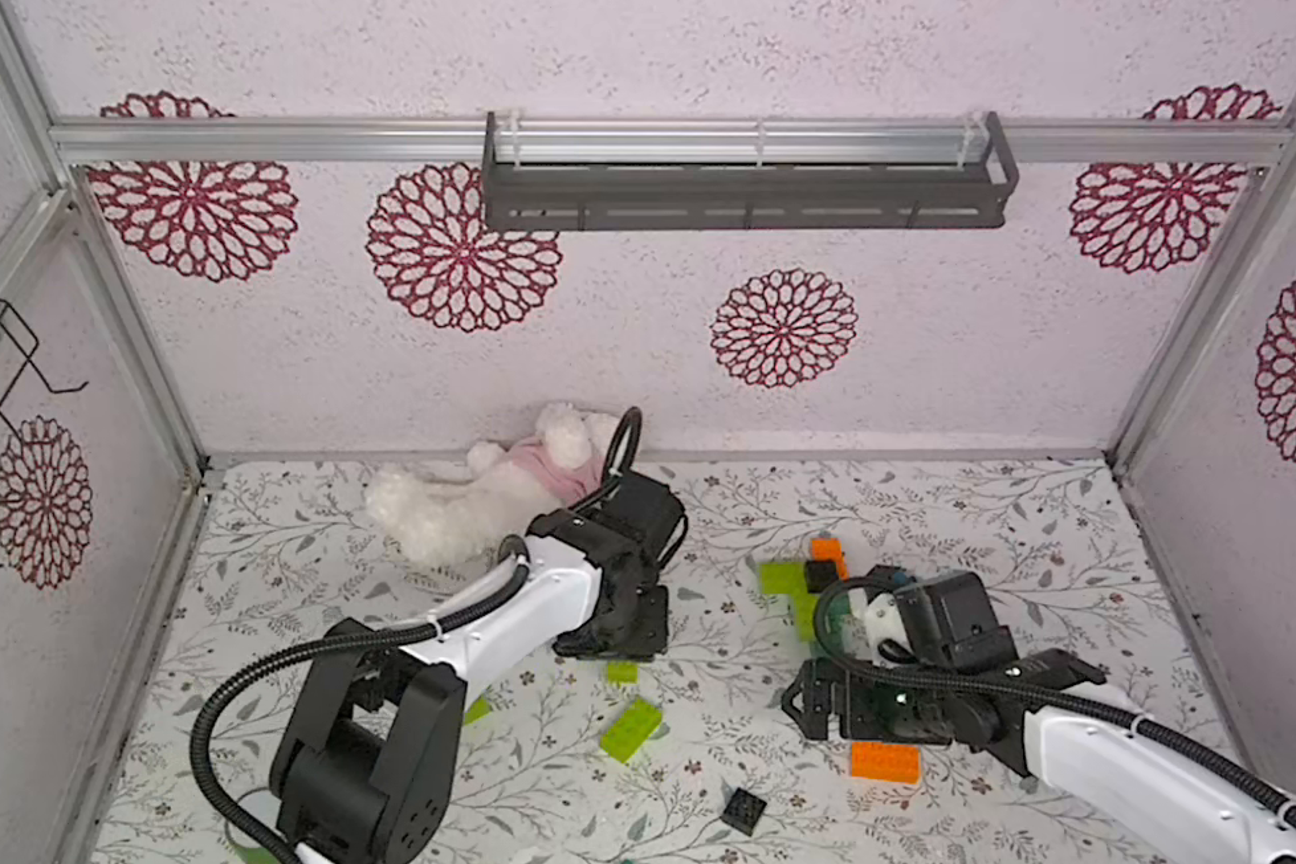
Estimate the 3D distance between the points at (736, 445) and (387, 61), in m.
0.605
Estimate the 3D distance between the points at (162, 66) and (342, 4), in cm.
18.4
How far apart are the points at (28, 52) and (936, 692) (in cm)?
96.2
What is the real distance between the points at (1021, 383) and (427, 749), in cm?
94.7
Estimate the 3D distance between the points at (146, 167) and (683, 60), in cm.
53.7
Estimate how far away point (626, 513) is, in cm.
81.4
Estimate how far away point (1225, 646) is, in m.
1.111
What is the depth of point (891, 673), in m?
0.791
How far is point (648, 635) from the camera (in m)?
0.900
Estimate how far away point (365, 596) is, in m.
1.106
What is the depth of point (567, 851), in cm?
91.7
